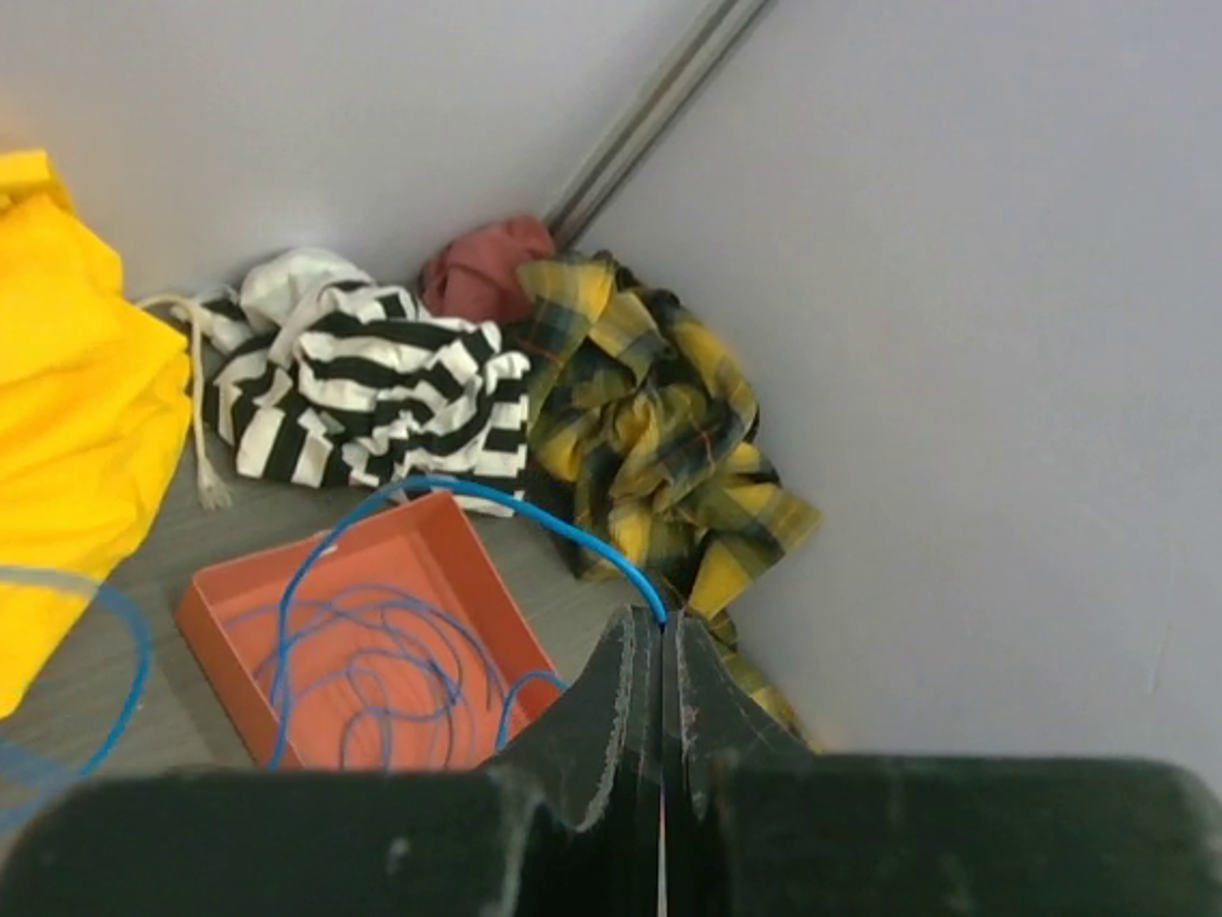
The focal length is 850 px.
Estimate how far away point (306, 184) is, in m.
0.569
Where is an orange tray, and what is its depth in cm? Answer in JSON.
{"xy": [420, 547], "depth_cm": 63.5}
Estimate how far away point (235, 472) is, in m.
0.572
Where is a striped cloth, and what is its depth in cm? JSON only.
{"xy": [343, 386], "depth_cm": 57.0}
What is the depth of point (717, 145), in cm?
69.1
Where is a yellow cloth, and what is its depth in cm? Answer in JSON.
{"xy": [84, 371], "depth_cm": 45.6}
